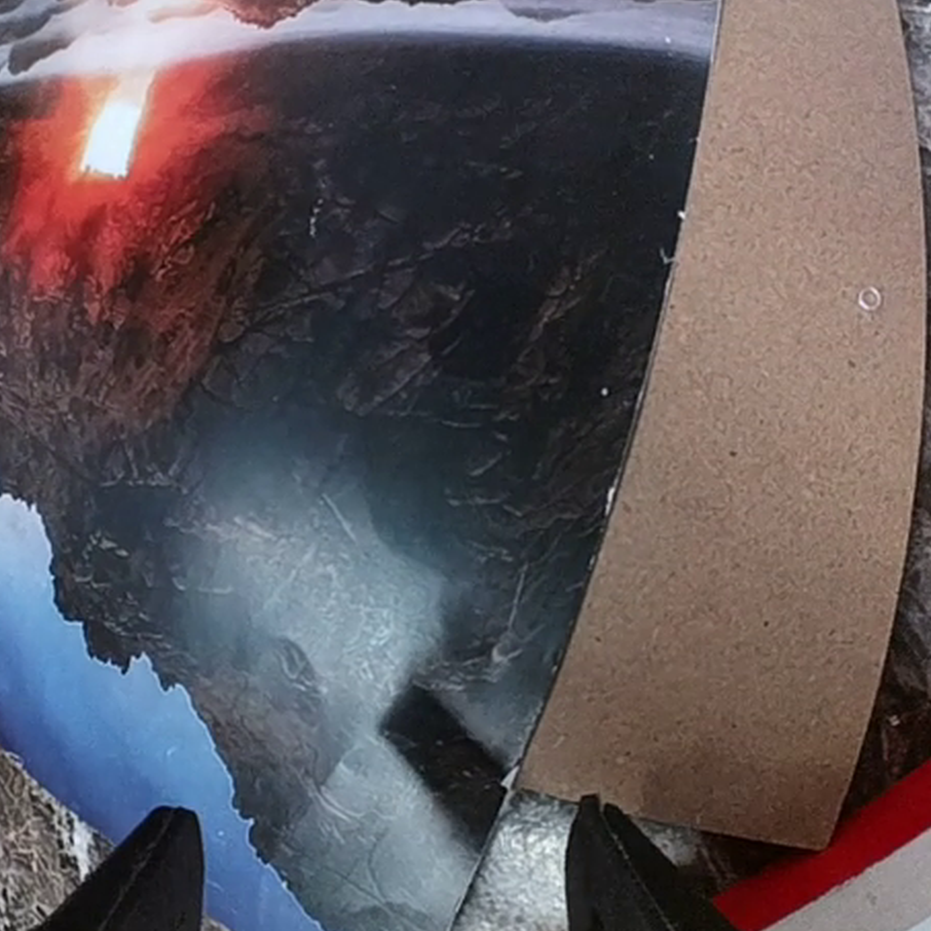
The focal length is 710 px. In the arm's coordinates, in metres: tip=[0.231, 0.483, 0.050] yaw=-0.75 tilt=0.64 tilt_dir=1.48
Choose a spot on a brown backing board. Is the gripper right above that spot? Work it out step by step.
Brown backing board: pixel (710, 705)
Going straight down, the gripper lands at: (456, 775)
Error right in the image ≈ 0.044 m
Error up in the image ≈ 0.017 m
Image right, in the arm's axes = (cos(yaw), sin(yaw)) = (cos(-0.75), sin(-0.75)) = (0.732, -0.682)
Image up, in the arm's axes = (-sin(yaw), cos(yaw)) = (0.682, 0.732)
Move = error right × image right + error up × image up = 0.044 × (0.732, -0.682) + 0.017 × (0.682, 0.732) = (0.044, -0.018) m
Goal = tip + move = (0.231, 0.483) + (0.044, -0.018) = (0.275, 0.465) m
Length of the move = √(0.044² + (-0.018)²) = 0.048 m
Lined up (within 0.02 m)? 0.048 ≥ 0.02, so no
